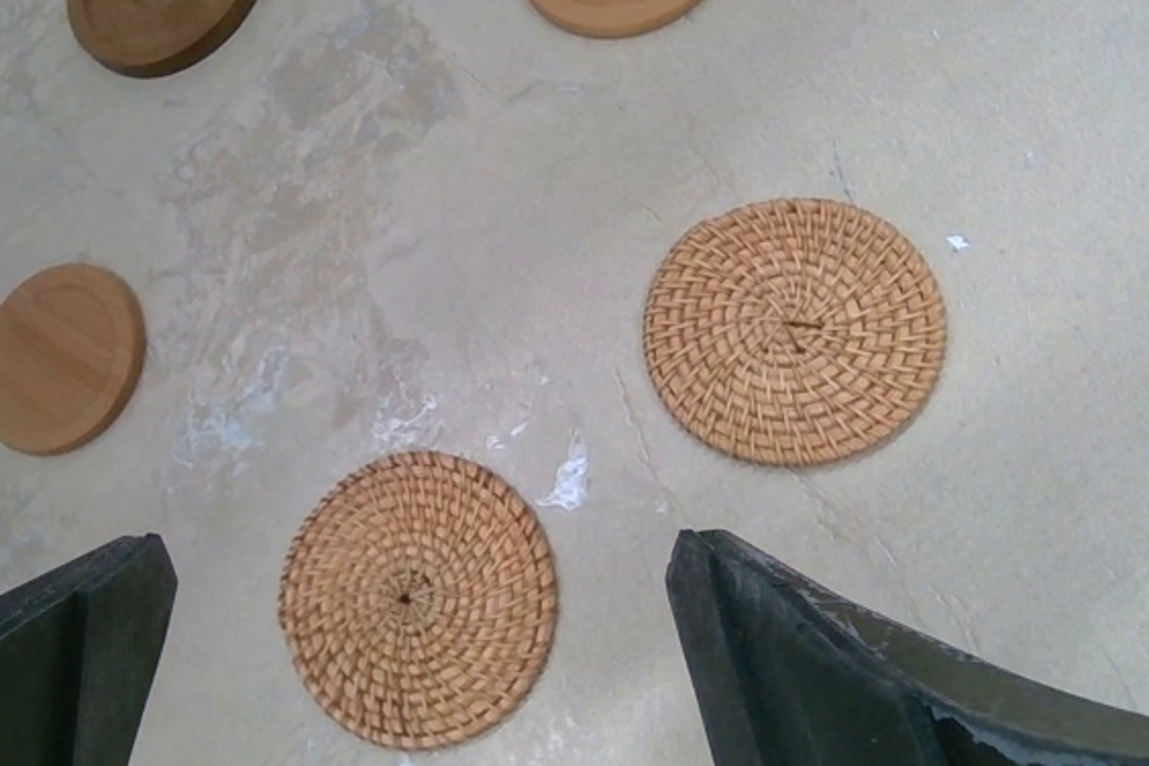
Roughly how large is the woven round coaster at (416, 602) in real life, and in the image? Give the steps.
Actual size ~ 10.7 cm
Edge pixels: (417, 453), (417, 748)
Size in the image = 748 - 453 = 295 px
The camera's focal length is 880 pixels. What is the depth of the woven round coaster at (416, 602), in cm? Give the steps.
Depth = focal length * actual size / size in the image = 880 * 10.7 / 295 = 31.9 cm
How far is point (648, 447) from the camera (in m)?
0.31
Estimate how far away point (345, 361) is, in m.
0.36
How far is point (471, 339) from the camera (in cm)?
34.3
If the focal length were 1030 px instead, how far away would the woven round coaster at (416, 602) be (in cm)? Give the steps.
Depth = focal length * actual size / size in the image = 1030 * 10.7 / 295 = 37.4 cm
